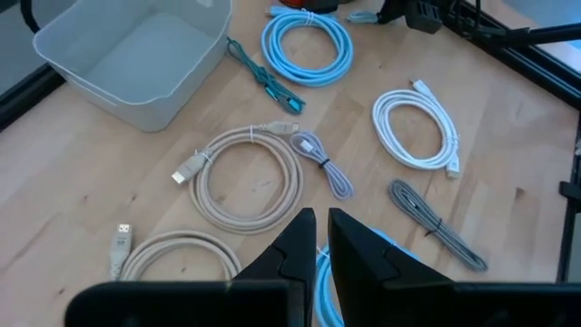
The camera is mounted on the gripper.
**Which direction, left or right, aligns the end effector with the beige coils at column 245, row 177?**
Left.

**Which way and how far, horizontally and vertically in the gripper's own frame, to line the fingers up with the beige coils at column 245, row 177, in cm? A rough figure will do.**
Left: 7 centimetres / down: 9 centimetres.

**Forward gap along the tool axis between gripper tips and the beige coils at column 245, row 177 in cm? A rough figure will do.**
About 26 centimetres.

